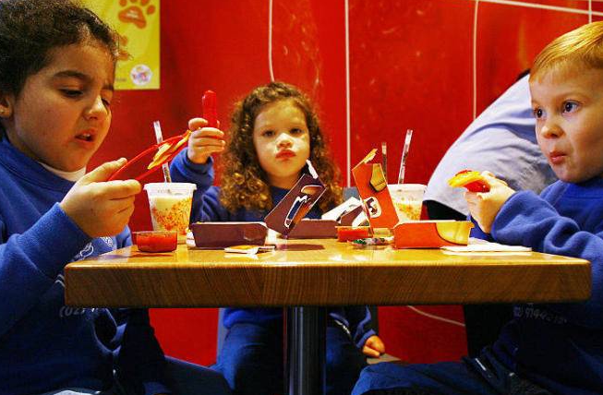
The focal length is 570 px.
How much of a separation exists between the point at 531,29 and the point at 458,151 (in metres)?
1.31

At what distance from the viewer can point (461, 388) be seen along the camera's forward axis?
1149mm

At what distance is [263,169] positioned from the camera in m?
2.30

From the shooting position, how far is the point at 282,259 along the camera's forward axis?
2.68ft

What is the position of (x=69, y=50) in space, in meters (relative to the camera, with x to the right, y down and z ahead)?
(-0.49, -0.31, 1.18)

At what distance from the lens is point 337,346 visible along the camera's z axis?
173cm

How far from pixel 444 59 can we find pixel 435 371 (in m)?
2.05

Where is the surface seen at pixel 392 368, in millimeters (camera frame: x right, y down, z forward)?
(191, 361, 1198)

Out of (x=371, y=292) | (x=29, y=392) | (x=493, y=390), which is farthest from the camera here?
(x=493, y=390)

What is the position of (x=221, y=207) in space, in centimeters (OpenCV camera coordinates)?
(-32, 4, 222)

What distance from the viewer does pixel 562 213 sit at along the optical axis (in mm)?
1271

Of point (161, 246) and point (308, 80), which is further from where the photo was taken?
point (308, 80)

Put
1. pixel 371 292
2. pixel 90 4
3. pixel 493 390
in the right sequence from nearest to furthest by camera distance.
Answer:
1. pixel 371 292
2. pixel 493 390
3. pixel 90 4

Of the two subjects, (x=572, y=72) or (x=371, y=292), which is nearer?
(x=371, y=292)

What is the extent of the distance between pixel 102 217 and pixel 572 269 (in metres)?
0.69

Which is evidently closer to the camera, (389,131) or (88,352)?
(88,352)

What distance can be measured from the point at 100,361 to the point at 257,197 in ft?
3.70

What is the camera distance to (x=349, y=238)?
1.23 m

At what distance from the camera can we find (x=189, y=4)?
111 inches

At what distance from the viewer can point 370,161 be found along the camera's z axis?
1.17 m

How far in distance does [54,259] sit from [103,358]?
34 cm

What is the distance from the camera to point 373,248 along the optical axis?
105cm

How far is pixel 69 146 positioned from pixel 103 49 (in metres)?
0.24
